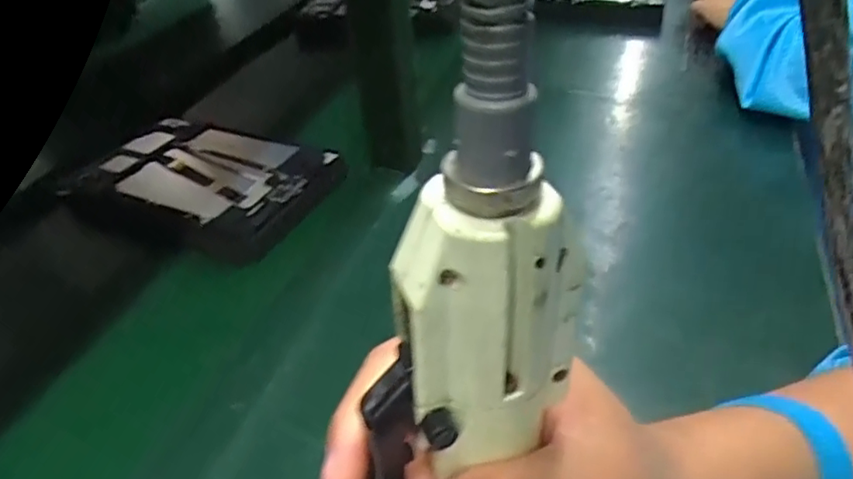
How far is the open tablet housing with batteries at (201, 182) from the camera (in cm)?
56.9
